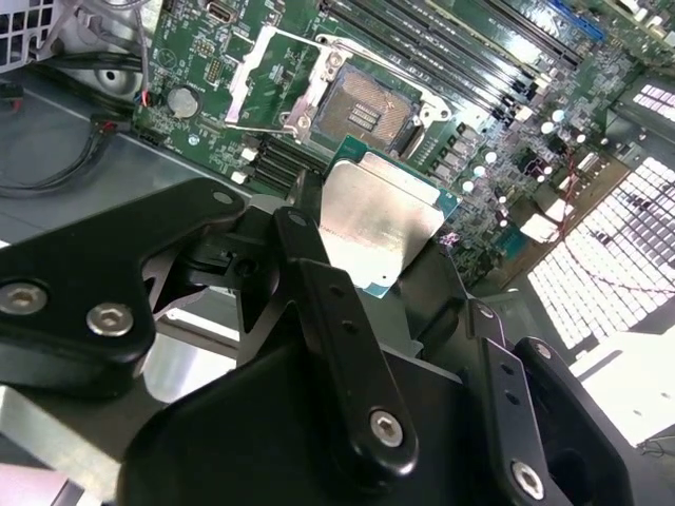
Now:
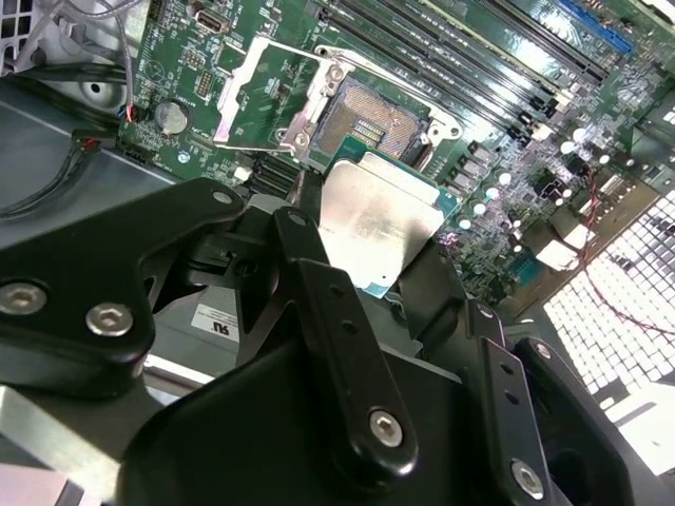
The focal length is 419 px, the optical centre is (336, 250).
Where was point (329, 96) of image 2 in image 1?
[329, 81]
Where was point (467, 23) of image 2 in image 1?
[454, 13]
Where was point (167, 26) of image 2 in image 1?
[179, 17]
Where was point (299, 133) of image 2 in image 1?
[301, 116]
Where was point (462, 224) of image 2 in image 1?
hidden
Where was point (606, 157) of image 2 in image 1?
[583, 137]
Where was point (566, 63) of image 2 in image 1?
[545, 50]
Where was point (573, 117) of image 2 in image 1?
[552, 100]
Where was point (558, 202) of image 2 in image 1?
[540, 179]
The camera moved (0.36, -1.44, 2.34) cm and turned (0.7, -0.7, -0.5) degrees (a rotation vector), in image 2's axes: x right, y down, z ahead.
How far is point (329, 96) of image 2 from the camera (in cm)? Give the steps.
Match in image 1: (329, 81)
Lens distortion: small
Corrected for the turn = (329, 81) rotated by (-0.7, 0.7, 0.5) degrees = (336, 87)
Disparity in y = 87 - 96 = -9 px, too small to triangulate
Depth ≈ 25.0 cm
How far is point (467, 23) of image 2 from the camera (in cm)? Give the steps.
Match in image 1: (454, 13)
Lens distortion: small
Corrected for the turn = (454, 13) rotated by (-0.7, 0.7, 0.5) degrees = (461, 20)
Disparity in x = 461 - 467 = -6 px, too small to triangulate
Depth ≈ 22.8 cm
